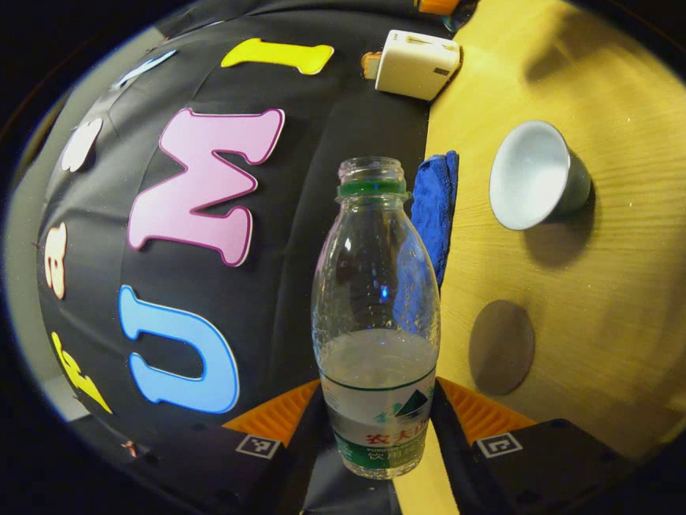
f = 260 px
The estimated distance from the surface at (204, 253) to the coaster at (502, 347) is nineteen inches.
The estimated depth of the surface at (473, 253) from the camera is eleven inches.
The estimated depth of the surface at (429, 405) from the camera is four inches.
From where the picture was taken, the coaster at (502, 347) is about seven inches away.
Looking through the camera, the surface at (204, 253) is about seventeen inches away.
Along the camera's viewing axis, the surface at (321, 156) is eighteen inches out.
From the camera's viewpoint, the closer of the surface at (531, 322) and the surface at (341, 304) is the surface at (341, 304).
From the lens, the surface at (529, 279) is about seven inches away.
